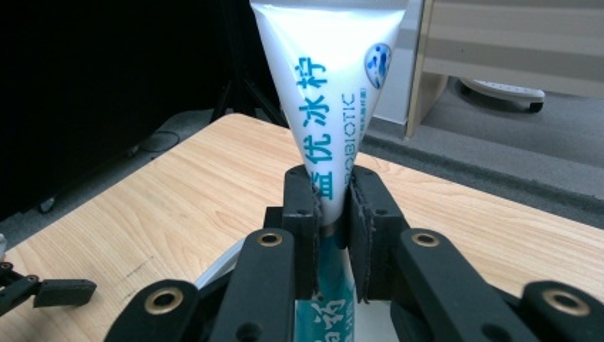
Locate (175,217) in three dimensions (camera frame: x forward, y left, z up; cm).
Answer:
(35.6, 14.5, -5.4)

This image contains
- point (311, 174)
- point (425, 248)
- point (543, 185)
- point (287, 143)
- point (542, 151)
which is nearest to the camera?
point (425, 248)

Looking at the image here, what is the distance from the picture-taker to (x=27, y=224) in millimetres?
1223

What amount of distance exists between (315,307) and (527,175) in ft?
4.522

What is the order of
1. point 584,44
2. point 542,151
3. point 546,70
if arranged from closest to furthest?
point 584,44
point 546,70
point 542,151

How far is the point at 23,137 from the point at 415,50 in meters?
1.483

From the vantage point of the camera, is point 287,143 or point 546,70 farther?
point 546,70

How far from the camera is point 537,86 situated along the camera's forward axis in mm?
1043

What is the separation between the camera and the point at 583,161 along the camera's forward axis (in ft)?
3.952

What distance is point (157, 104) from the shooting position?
57.57 inches

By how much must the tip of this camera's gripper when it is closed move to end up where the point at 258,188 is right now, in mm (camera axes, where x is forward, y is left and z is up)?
(269, 62, -16)

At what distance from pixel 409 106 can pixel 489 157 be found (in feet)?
1.274

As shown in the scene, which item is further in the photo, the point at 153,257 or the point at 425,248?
the point at 153,257

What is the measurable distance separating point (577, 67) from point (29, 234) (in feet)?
6.607

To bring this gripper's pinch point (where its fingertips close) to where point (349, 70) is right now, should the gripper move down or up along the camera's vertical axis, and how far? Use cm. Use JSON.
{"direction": "up", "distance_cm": 3.2}

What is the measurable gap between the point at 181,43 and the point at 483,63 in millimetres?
1269

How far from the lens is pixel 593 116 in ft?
4.684

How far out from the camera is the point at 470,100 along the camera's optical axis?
1.633 metres

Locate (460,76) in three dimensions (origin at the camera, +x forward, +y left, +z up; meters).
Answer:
(1.169, -0.605, 0.359)

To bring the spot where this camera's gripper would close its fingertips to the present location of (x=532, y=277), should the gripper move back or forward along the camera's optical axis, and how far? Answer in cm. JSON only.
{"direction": "forward", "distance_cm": 15.4}

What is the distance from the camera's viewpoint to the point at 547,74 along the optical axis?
100.9cm

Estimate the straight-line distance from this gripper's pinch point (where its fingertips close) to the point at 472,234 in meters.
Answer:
0.257

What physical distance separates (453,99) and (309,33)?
181.5cm

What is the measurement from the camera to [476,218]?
0.319 metres

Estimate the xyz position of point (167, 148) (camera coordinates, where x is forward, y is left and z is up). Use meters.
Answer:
(1.549, 0.672, 0.110)

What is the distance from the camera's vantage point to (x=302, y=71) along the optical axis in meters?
0.078

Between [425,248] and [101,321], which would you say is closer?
[425,248]
